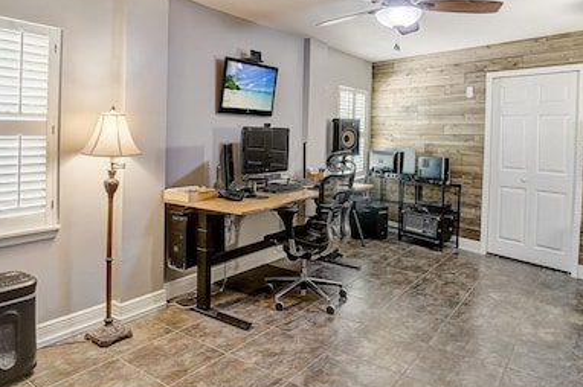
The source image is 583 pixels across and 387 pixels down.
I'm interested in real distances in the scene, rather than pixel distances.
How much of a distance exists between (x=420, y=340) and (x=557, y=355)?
2.81ft

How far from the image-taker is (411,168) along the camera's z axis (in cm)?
546

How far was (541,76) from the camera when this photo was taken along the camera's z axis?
14.8ft

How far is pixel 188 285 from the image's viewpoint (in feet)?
11.9

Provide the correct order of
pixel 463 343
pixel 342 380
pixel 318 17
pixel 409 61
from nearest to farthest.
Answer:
1. pixel 342 380
2. pixel 463 343
3. pixel 318 17
4. pixel 409 61

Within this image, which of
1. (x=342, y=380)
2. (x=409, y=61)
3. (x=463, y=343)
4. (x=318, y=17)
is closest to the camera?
(x=342, y=380)

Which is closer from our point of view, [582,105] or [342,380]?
[342,380]

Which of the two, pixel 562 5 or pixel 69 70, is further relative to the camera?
pixel 562 5

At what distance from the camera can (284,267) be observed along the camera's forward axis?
4.43 metres

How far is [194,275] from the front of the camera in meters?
3.65

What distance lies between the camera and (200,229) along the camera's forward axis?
10.4 ft

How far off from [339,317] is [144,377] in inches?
58.8

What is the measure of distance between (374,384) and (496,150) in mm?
3536

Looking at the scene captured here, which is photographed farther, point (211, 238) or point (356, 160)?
point (356, 160)

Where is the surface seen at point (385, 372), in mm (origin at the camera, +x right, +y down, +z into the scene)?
(545, 1044, 2594)

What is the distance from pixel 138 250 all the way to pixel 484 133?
4.16 metres

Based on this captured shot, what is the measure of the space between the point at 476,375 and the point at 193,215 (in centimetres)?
218

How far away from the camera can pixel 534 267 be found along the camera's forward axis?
186 inches

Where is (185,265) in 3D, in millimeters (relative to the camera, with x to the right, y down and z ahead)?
(-861, 557, 3266)

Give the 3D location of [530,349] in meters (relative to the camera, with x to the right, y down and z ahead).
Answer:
(1.59, 1.02, 2.96)

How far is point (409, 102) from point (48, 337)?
495cm

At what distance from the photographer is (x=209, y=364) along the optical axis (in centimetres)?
258

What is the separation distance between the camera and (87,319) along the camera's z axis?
9.66 feet
